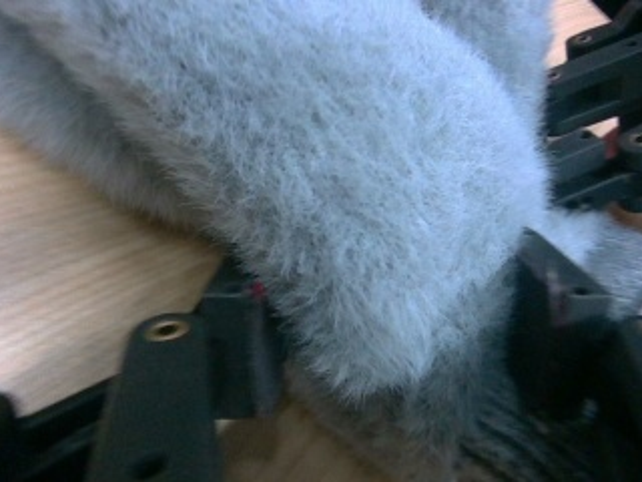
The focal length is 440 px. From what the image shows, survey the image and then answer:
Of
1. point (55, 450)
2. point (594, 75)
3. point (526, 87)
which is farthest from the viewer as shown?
point (594, 75)

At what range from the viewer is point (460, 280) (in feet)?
0.277

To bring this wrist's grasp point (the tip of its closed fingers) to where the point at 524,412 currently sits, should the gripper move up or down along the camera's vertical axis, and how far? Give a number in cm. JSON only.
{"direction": "down", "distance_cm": 2.3}

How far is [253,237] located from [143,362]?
0.081 ft

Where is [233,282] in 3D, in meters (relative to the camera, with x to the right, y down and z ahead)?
(-0.015, 0.007, 0.076)

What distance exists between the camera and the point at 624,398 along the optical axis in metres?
0.058

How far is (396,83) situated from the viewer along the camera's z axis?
2.84 inches

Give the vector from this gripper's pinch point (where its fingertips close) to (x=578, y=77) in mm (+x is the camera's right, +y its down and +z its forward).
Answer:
(65, -59, 18)

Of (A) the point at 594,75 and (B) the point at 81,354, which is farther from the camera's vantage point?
(A) the point at 594,75

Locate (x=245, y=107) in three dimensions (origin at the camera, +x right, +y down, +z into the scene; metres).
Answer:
(-0.013, -0.023, 0.077)

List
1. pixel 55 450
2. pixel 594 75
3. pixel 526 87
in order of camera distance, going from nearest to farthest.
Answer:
pixel 55 450 → pixel 526 87 → pixel 594 75

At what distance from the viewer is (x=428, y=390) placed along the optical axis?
75 mm

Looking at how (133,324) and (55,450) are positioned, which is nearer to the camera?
(55,450)

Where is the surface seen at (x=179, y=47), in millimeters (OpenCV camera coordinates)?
(-23, -32, 73)

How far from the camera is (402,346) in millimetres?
73

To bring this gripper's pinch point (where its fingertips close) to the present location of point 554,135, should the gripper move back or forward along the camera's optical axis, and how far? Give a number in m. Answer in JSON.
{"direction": "forward", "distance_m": 0.024}

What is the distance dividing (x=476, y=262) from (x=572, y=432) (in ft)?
0.108

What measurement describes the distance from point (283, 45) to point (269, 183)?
0.084ft

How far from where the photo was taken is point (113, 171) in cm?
10.3

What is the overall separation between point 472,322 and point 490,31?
59 mm

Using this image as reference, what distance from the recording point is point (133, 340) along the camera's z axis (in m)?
0.067

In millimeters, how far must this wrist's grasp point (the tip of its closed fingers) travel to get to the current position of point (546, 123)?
74

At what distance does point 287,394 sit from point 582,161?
0.281 feet

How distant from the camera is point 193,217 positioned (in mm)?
104

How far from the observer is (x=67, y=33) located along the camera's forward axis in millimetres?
74

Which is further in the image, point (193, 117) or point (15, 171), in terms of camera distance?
point (15, 171)

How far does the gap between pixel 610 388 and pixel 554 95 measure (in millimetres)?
100
